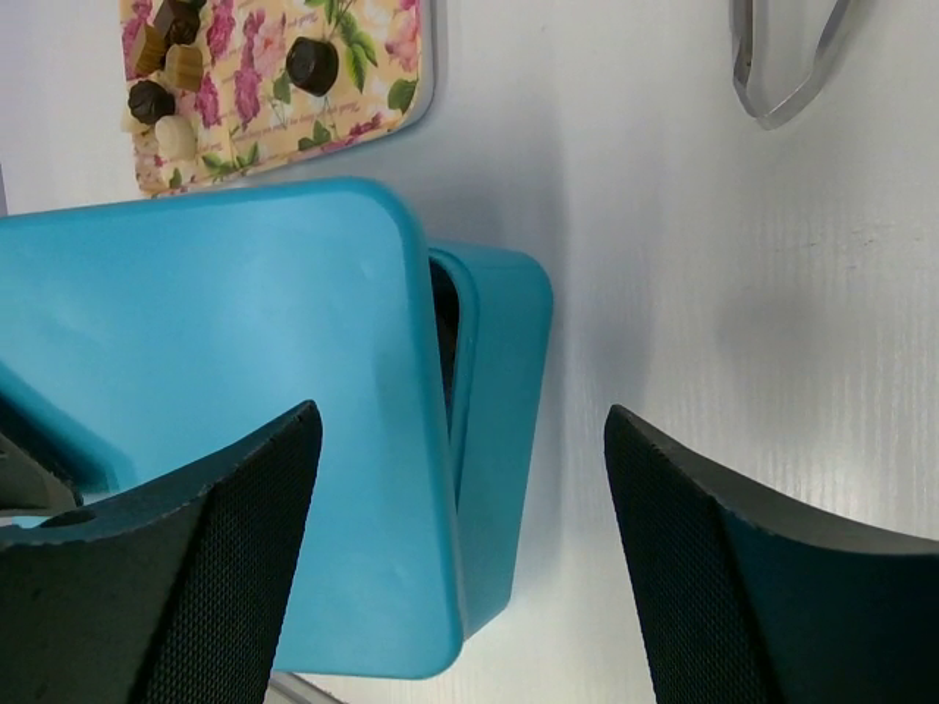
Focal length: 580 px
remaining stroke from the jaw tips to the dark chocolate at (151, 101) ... 0.30 metres.
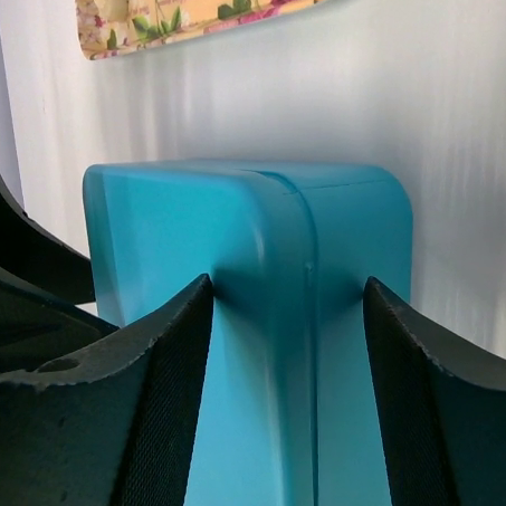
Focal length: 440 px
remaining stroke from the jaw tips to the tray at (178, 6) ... 0.19 metres.
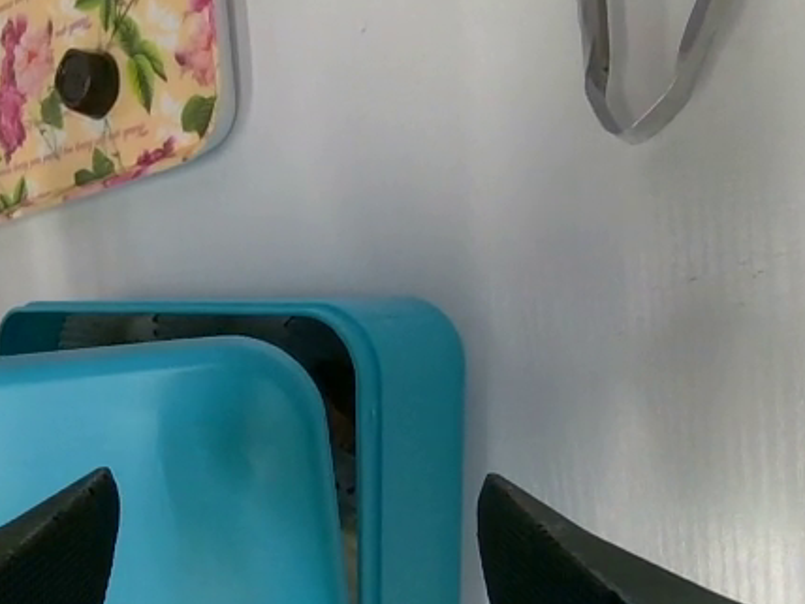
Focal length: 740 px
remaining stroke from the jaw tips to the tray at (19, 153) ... 0.25 metres.
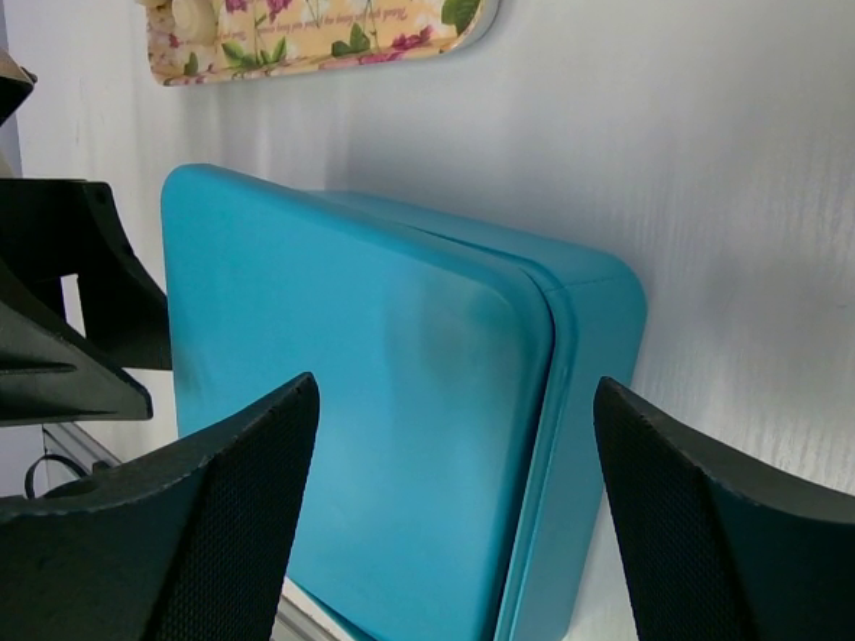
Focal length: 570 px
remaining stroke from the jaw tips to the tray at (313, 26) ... 0.22 metres.
